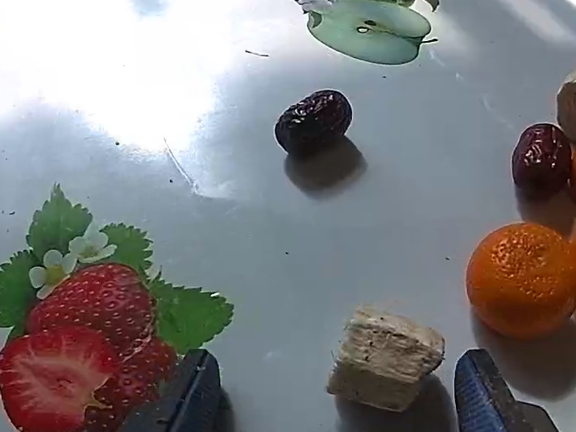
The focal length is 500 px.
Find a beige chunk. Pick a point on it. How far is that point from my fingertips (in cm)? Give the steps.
Where the fingertips would meet: pixel (336, 357), depth ~ 13.1 cm
Beige chunk: pixel (385, 359), depth ~ 10.5 cm
Forward = object depth - fingertip depth = 10.5 - 13.1 = -2.6 cm
Right of the fingertips ~ 1.1 cm
Down from the fingertips ~ -0.6 cm
Straight-line distance = sqrt(forward**2 + right**2 + down**2) = sqrt((-2.6)**2 + 1.1**2 + (-0.6)**2) = 2.9 cm
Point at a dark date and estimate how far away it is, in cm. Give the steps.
Position in the image: (314, 122)
Edges: (278, 143), (351, 105)
Span in the image = sqrt((351 - 278)**2 + (143 - 105)**2) = 82 px
Physical span ~ 2.7 cm
Distance = focal length * physical span / span in the image = 500 * 2.7 / 82 = 16.5 cm
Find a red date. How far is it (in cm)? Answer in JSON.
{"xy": [542, 158], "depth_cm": 15.2}
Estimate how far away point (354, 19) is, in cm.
21.8
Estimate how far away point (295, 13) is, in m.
0.216
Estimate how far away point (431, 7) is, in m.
0.231
